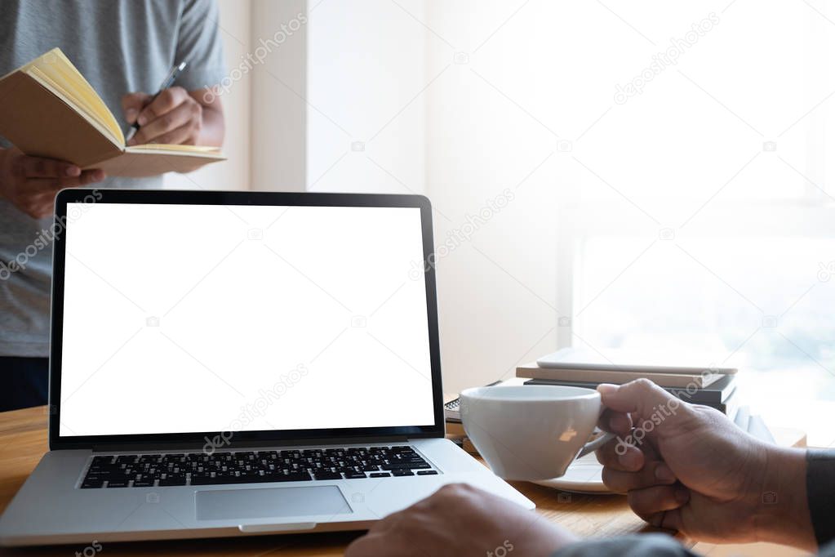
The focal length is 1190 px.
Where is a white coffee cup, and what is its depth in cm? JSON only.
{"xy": [531, 427], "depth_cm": 89.2}
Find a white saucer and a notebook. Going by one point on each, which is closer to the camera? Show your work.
White saucer: pixel (579, 477), depth ≈ 100.9 cm
Notebook: pixel (615, 376), depth ≈ 114.8 cm
Depths: 100.9 < 114.8
Answer: white saucer
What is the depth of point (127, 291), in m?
1.036
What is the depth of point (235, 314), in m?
1.048
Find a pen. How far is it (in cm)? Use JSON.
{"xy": [161, 88], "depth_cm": 161.6}
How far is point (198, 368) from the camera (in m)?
1.027
